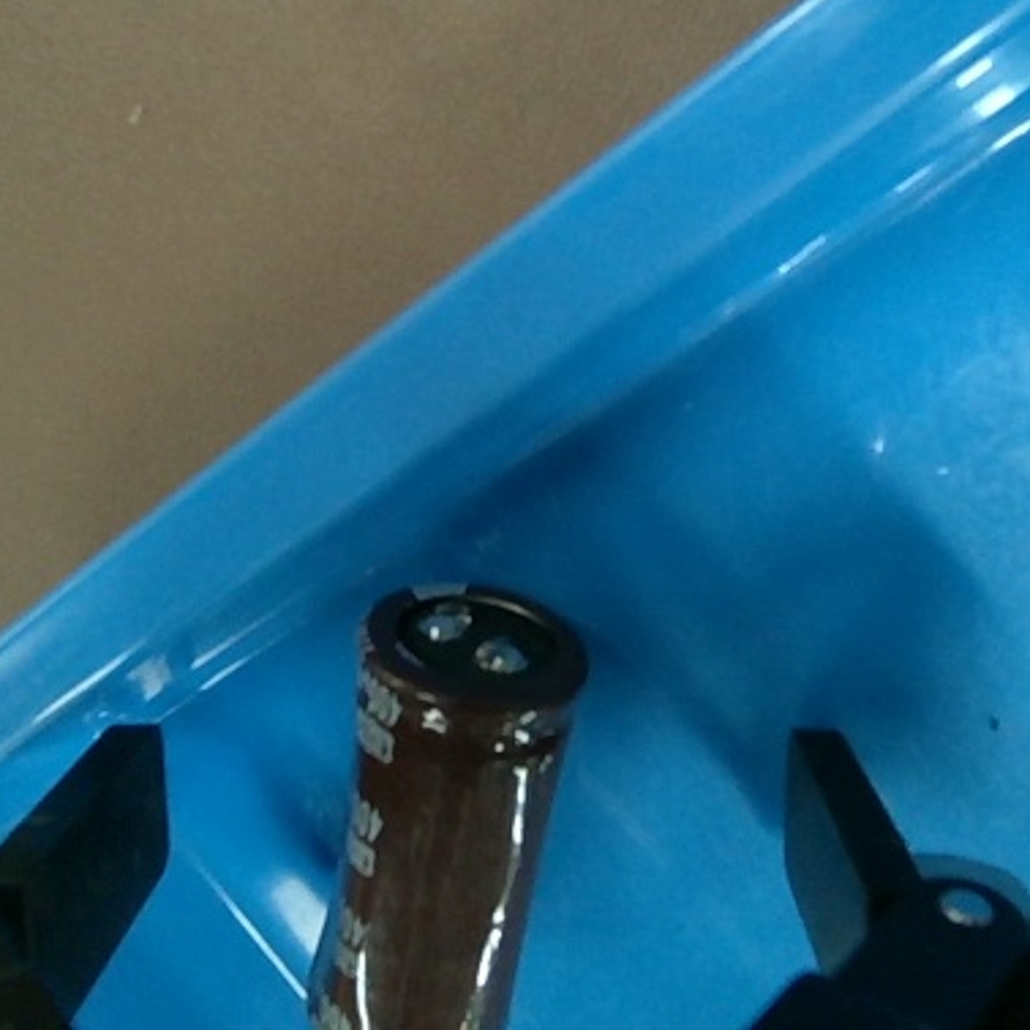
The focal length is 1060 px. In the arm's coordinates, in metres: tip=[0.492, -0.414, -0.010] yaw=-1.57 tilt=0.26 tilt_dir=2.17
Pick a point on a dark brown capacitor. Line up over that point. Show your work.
Dark brown capacitor: at (450, 840)
Going straight down, the gripper lands at: (476, 786)
Offset right in the picture ≈ 0.006 m (measured in the arm's xy plane; from this camera angle, the point appears left of the landing spot)
Offset up in the picture ≈ 0.014 m (measured in the arm's xy plane; from this camera angle, the point appears below the landing spot)
Picture right, in the arm's axes = (cos(yaw), sin(yaw)) = (cos(-1.57), sin(-1.57)) = (0.001, -1.000)
Picture up, in the arm's axes = (-sin(yaw), cos(yaw)) = (1.000, 0.001)
Move = offset right × picture right + offset up × picture up = 0.006 × (0.001, -1.000) + 0.014 × (1.000, 0.001) = (0.014, -0.006) m
Goal = tip + move = (0.492, -0.414) + (0.014, -0.006) = (0.506, -0.420) m
Length of the move = √(0.014² + (-0.006)²) = 0.015 m
Lined up to begin with (within 0.02 m)? 0.015 < 0.02, so yes
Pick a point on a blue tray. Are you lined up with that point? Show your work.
Blue tray: at (756, 243)
Going straight down, the gripper lands at: (476, 786)
Offset right in the picture ≈ 0.041 m
Offset up in the picture ≈ 0.087 m
Picture right, in the arm's axes = (cos(yaw), sin(yaw)) = (cos(-1.57), sin(-1.57)) = (0.001, -1.000)
Picture up, in the arm's axes = (-sin(yaw), cos(yaw)) = (1.000, 0.001)
Move = offset right × picture right + offset up × picture up = 0.041 × (0.001, -1.000) + 0.087 × (1.000, 0.001) = (0.087, -0.041) m
Goal = tip + move = (0.492, -0.414) + (0.087, -0.041) = (0.579, -0.455) m
Length of the move = √(0.087² + (-0.041)²) = 0.096 m
Lined up (within 0.02 m)? 0.096 ≥ 0.02, so no
